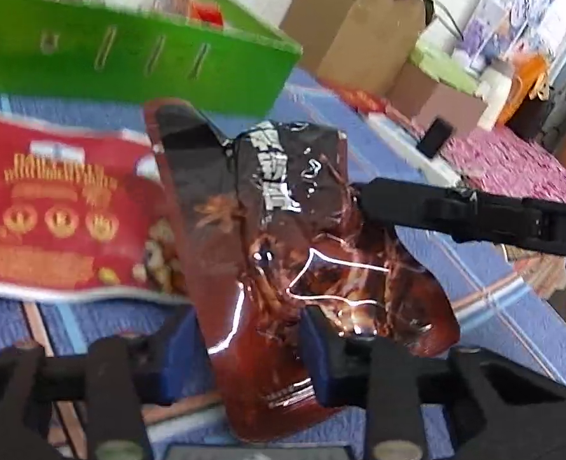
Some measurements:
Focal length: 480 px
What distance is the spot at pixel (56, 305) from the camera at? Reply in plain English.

I'd estimate 16.7cm.

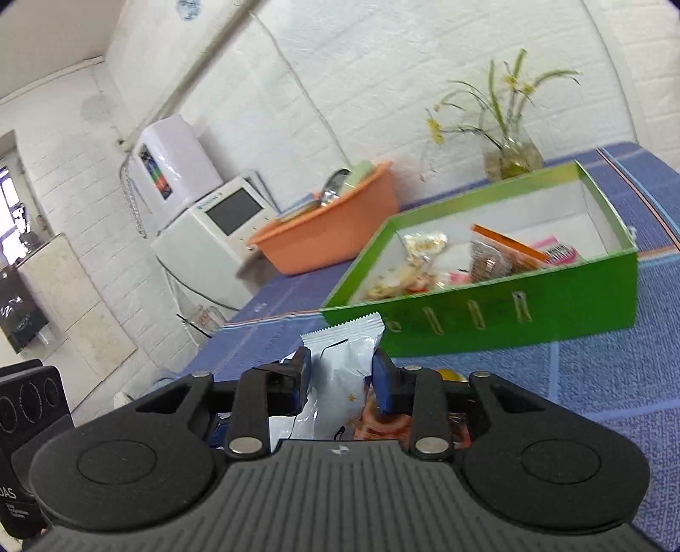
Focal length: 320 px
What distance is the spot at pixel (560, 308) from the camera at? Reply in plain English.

I'd estimate 18.6cm.

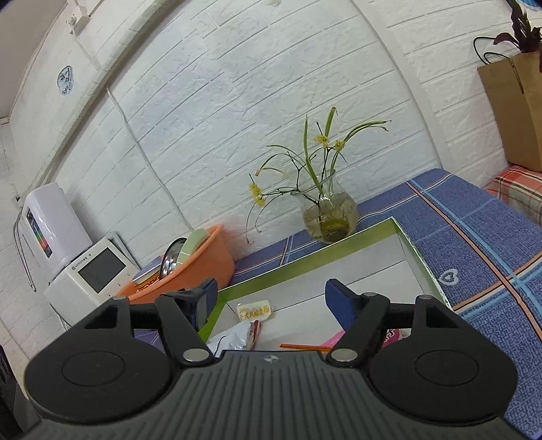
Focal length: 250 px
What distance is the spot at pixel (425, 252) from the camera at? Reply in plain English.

I'd estimate 29.5cm.

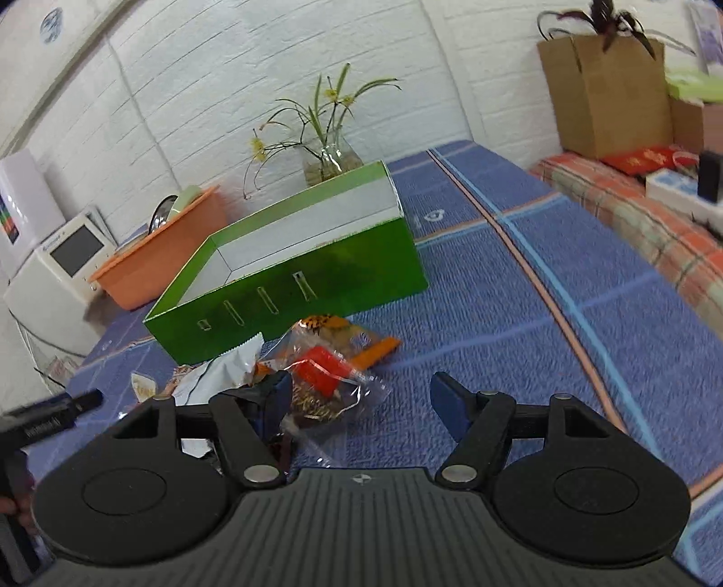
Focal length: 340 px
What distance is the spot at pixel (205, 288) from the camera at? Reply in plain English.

I'd estimate 41.9cm.

